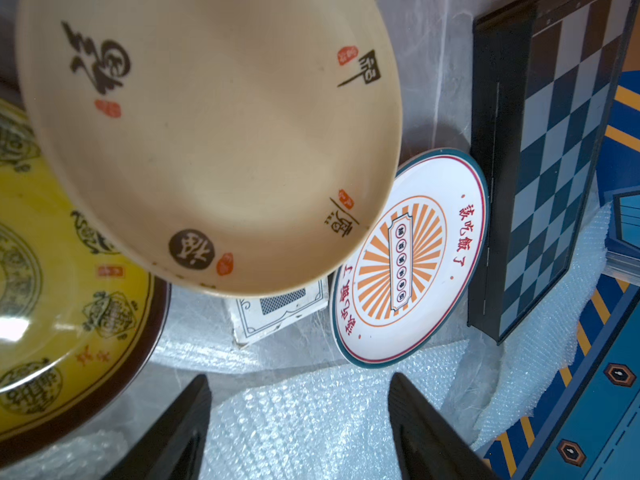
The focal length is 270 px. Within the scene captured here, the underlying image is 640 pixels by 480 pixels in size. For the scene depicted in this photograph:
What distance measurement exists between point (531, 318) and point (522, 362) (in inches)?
3.13

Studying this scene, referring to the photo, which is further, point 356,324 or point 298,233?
point 356,324

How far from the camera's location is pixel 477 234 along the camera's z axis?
0.264 m

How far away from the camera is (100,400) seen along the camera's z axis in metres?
0.120

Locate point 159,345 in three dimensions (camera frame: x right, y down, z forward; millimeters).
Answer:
(-88, 54, 142)

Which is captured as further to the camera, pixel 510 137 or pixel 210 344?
pixel 510 137

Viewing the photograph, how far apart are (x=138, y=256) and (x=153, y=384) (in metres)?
0.099

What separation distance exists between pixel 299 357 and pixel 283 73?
18.0 centimetres

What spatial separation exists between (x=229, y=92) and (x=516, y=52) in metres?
0.187

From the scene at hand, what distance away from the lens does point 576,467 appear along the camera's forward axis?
2.103ft

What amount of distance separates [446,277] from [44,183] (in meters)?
0.296

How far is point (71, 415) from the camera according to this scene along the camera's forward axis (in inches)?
4.59

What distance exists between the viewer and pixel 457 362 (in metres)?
0.380

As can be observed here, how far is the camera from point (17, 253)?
9.6 cm

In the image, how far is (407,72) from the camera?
0.175 meters

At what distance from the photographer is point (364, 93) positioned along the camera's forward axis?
139 millimetres

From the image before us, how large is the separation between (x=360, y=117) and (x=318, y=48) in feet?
0.121

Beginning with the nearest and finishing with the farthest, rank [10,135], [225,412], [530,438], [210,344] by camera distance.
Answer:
[10,135]
[210,344]
[225,412]
[530,438]

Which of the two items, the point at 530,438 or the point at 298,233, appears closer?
the point at 298,233

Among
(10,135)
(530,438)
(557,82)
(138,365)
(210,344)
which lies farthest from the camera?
(530,438)

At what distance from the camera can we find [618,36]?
0.777ft

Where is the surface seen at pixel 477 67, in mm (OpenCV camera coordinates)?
(114, -119, 204)

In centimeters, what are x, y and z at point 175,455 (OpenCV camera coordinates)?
(-3.6, 4.9, 6.4)
